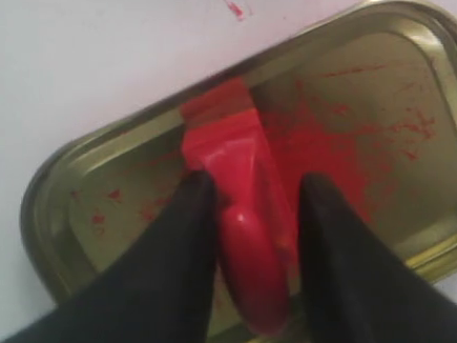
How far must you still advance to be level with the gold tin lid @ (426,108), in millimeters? Around 45 millimeters
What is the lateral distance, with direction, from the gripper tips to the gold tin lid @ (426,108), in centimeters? Right: 5.3 centimeters
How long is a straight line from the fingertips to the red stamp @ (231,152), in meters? Around 0.020 meters
